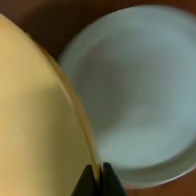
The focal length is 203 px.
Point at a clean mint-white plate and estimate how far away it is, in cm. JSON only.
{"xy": [157, 95], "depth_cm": 20.8}
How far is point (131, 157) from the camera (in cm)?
21.2
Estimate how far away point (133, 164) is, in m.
0.210
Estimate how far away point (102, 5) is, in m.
0.248
